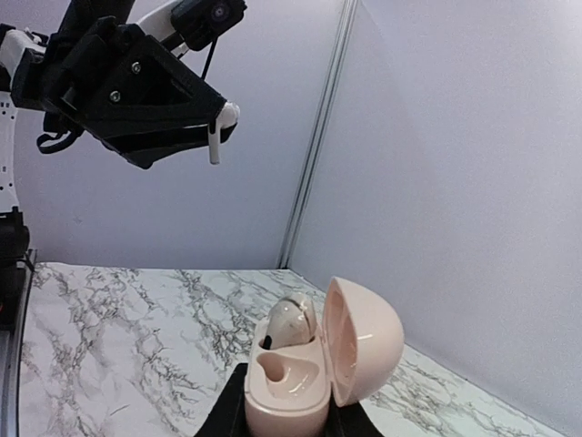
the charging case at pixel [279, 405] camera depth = 60 millimetres.
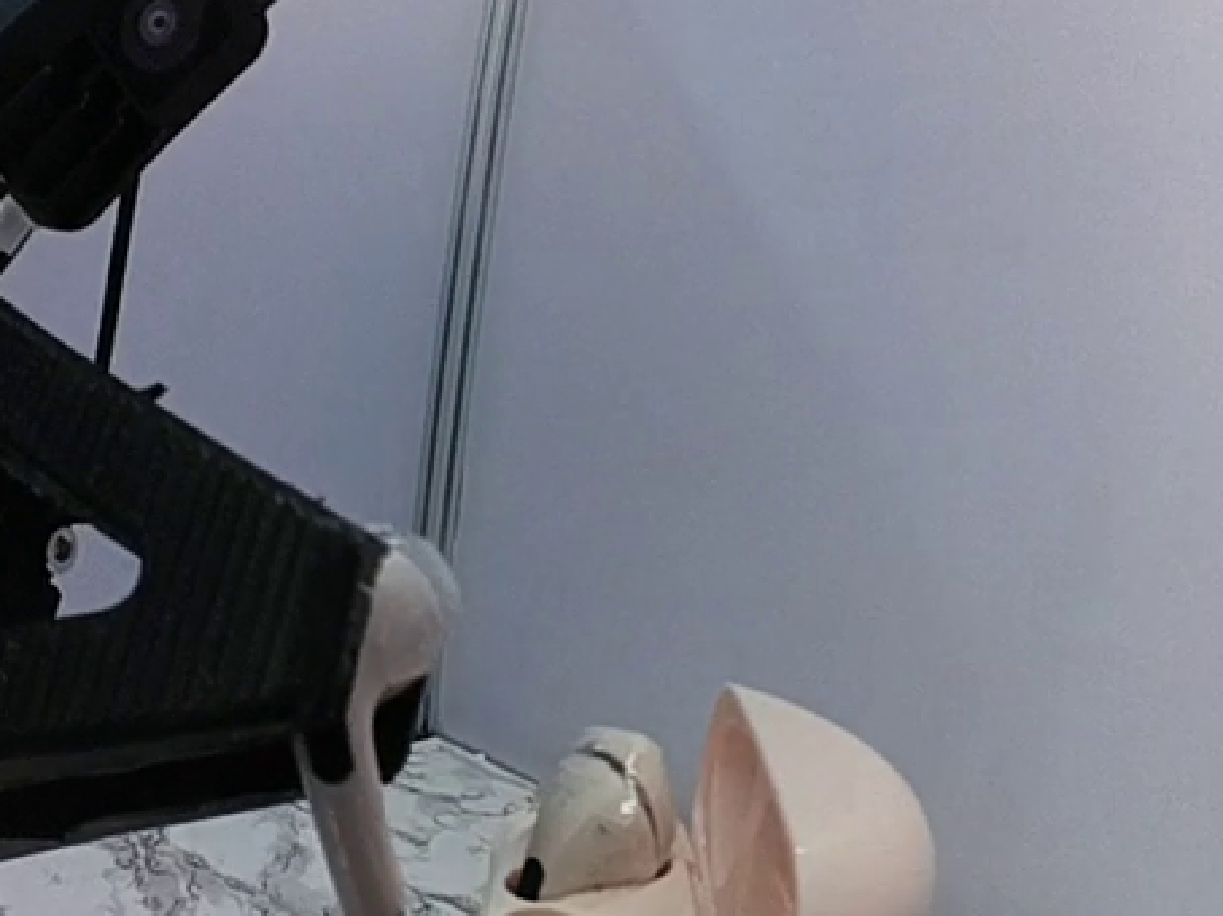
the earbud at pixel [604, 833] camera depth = 83 millimetres.
